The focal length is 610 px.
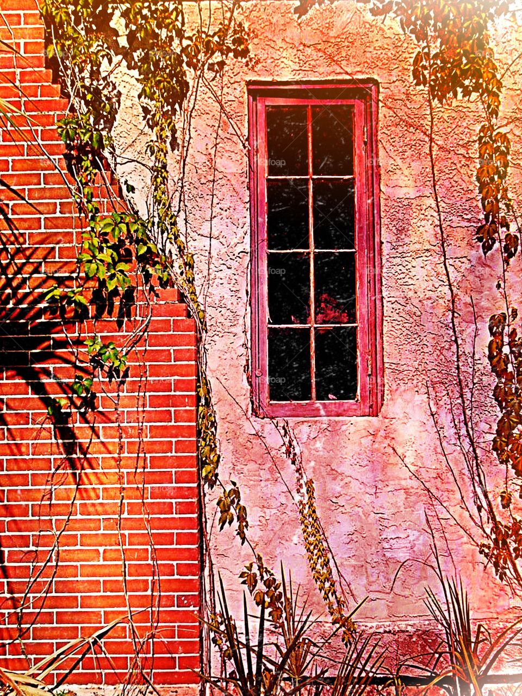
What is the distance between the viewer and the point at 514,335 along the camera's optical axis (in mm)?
3779

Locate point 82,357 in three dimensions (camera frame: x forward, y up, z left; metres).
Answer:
(3.34, -0.05, 0.98)

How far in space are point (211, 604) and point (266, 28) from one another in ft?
11.5

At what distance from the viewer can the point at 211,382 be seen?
12.2 ft

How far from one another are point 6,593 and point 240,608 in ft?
4.37

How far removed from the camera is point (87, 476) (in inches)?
131

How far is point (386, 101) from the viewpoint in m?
3.77

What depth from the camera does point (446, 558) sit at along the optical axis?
372 cm

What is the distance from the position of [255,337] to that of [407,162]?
4.74ft

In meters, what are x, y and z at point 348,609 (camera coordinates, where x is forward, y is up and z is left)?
(3.67, -1.58, -0.53)

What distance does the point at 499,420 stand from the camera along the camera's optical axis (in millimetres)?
3783

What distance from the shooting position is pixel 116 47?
144 inches

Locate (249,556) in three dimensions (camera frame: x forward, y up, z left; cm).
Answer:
(369, -127, 7)

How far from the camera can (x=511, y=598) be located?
146 inches

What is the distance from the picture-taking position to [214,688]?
3543 millimetres

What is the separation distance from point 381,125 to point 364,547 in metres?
2.60

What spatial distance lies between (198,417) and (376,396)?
43.7 inches

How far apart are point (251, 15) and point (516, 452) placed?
10.3 ft
